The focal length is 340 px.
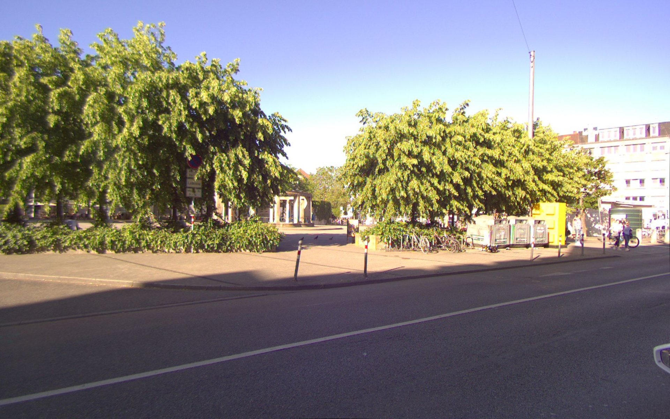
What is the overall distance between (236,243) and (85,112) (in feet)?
20.9

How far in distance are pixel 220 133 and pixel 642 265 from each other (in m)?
15.6

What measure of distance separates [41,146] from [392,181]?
12.5 metres

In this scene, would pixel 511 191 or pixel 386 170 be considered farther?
pixel 511 191

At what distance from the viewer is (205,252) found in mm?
12734

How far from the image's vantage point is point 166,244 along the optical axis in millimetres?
12820

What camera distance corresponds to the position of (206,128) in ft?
42.4

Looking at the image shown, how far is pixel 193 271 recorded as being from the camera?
8.97 metres

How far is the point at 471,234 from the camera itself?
1738 centimetres

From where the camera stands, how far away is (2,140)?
10817 millimetres

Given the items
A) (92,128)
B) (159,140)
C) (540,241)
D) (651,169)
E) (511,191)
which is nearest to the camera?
(92,128)

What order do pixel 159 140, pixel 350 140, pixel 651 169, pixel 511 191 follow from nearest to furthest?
pixel 159 140, pixel 350 140, pixel 511 191, pixel 651 169

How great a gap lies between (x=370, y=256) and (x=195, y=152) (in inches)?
304

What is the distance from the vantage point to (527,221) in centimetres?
1798

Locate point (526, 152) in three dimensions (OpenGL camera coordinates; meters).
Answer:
(10.55, 3.17, -19.19)

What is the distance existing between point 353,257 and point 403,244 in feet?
13.5

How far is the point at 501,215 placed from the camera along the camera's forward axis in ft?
55.8

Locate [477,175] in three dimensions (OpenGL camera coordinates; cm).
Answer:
(708, 175, -1735)

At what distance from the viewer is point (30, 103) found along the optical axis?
1095cm

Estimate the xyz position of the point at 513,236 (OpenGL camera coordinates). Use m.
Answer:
(8.91, -1.19, -17.35)

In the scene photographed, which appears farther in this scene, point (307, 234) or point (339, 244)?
point (307, 234)

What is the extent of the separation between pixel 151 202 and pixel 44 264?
4253mm

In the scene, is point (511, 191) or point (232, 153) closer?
point (232, 153)
